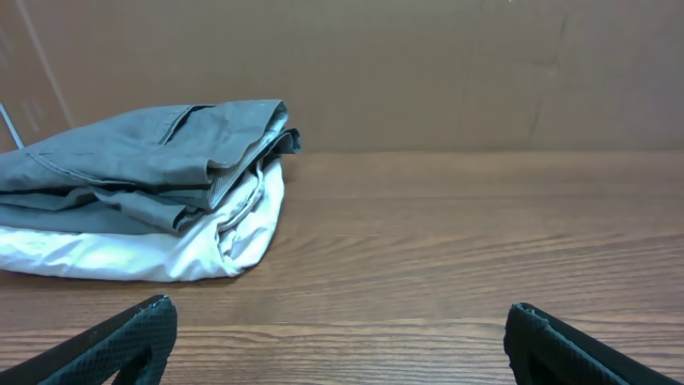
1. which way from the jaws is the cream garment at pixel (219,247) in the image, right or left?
left
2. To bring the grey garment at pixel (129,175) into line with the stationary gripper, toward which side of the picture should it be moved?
right
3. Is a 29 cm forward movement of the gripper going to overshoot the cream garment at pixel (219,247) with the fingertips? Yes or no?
yes
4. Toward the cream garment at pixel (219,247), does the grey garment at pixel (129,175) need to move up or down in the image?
down
